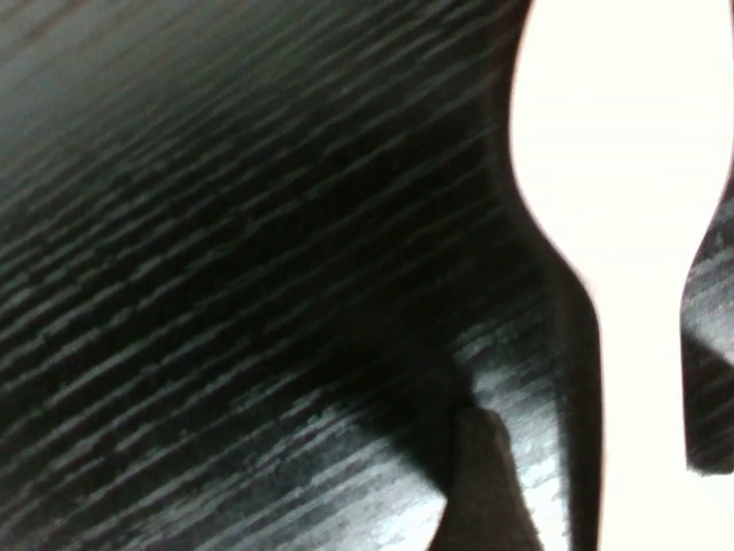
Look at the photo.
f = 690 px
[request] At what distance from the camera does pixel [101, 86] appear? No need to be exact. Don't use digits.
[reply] Eleven centimetres
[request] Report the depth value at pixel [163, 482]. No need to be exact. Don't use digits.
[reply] Twelve centimetres
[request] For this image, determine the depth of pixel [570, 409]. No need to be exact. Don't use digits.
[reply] Twelve centimetres
